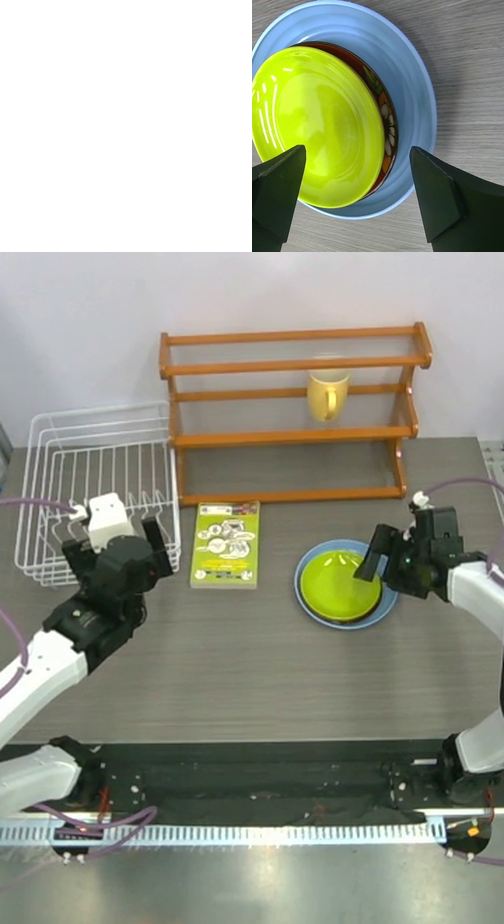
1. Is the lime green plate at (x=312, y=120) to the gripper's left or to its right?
Left
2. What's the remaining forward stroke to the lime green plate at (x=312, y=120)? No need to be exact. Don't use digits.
Four centimetres
